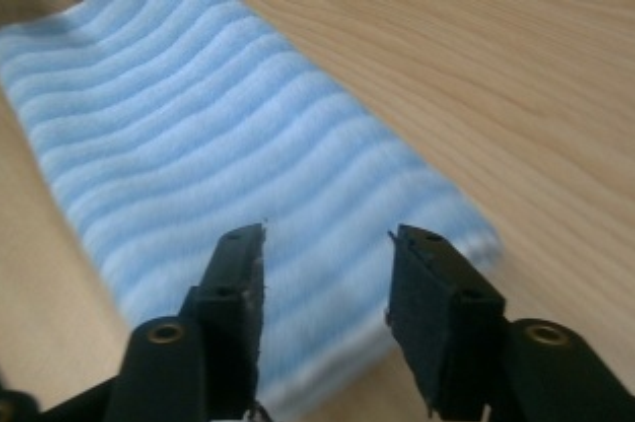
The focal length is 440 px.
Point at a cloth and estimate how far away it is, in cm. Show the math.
Location: (212, 153)
Opposite edges: (114, 292), (314, 65)
Apparent span = √((314 - 114)² + (292 - 65)²) = 303 px
True span ≈ 14.6 cm
Depth = focal length · true span / apparent span = 440 · 14.6 / 303 = 21.2 cm
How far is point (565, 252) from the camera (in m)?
0.175
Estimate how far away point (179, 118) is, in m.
0.228
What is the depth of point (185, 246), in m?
0.188
